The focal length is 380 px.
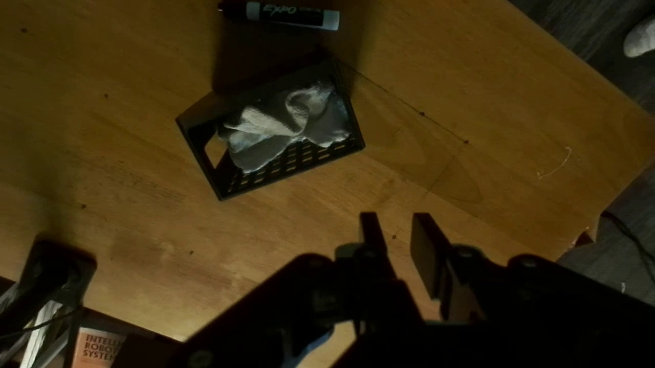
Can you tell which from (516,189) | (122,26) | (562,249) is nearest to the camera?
(122,26)

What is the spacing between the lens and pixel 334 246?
1.665 ft

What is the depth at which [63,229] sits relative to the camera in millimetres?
470

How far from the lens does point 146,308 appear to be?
526mm

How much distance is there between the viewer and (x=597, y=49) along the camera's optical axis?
1.322 metres

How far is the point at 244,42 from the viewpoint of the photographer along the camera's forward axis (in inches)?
15.70

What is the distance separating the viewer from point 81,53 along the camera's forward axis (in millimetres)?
392

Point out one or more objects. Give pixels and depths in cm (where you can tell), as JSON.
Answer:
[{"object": "tbl", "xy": [144, 158], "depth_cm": 44.1}, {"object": "dark cylindrical marker", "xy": [288, 15]}]

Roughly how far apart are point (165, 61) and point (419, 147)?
11.99 inches

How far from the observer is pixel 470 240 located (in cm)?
51.9

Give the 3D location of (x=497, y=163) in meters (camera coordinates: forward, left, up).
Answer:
(0.475, -0.213, 0.029)

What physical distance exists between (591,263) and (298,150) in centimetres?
185.1

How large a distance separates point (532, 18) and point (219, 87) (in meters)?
1.258

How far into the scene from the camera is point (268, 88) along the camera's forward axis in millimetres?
298

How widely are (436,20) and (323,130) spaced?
19.0cm

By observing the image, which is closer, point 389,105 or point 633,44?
point 389,105

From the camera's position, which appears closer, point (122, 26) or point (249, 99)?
point (249, 99)

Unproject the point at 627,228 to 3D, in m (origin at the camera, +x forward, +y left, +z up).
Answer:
(1.606, -1.276, -0.183)
